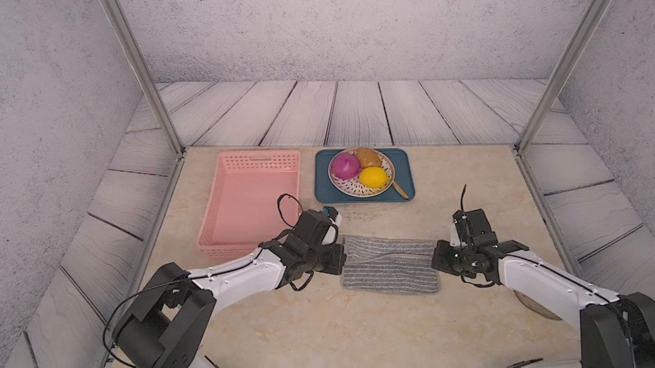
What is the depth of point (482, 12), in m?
0.927
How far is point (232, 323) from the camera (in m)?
0.863
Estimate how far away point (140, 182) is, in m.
1.053
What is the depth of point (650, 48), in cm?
77.0
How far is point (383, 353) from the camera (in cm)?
81.6
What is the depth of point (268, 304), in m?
0.894
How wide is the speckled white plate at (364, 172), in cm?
18.7
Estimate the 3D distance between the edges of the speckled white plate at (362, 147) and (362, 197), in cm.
16.0
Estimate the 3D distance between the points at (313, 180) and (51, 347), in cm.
72.5
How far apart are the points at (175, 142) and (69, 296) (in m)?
0.601
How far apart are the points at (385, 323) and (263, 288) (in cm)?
38.8
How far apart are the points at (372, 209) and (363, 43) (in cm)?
47.1
